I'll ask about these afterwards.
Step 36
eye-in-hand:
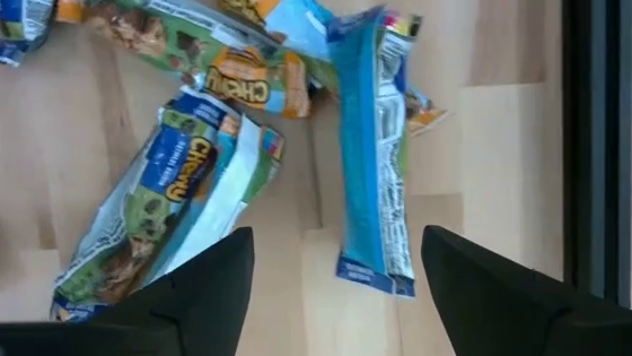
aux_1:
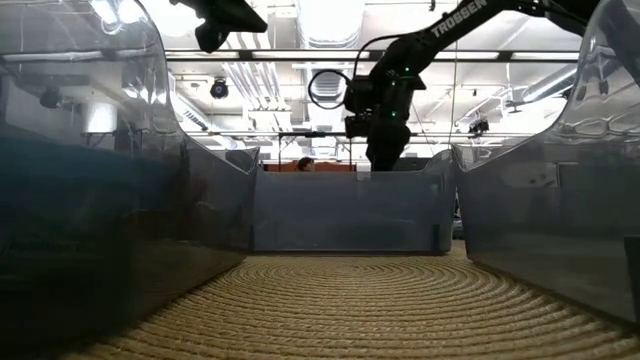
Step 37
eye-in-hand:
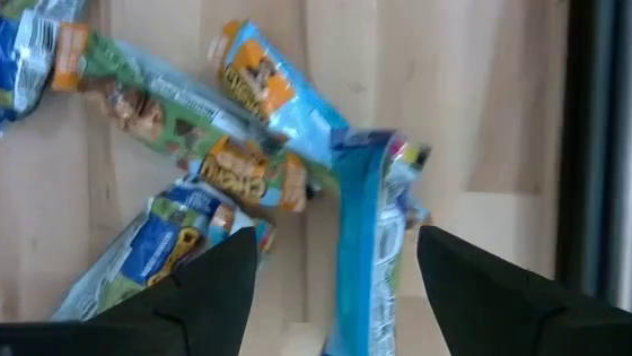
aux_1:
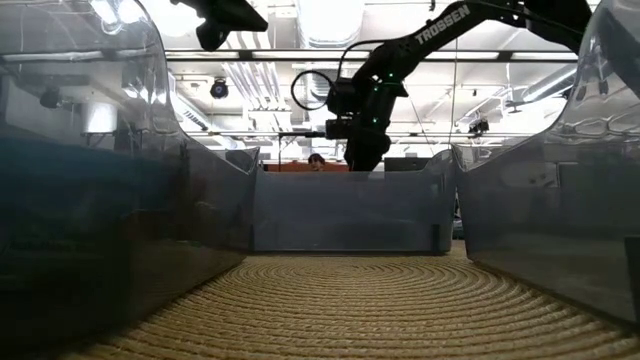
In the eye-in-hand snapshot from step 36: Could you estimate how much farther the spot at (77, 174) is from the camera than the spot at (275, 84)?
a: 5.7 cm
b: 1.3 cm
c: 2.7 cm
c

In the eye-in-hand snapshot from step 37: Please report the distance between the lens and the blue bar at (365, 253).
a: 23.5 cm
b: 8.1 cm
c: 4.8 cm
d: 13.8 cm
d

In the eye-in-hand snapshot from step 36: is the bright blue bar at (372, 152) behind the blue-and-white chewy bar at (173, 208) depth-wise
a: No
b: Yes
a

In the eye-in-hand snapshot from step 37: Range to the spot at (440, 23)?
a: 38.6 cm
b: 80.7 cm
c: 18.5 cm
c

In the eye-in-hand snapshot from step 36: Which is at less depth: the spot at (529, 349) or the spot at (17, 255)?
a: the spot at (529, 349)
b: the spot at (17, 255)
a

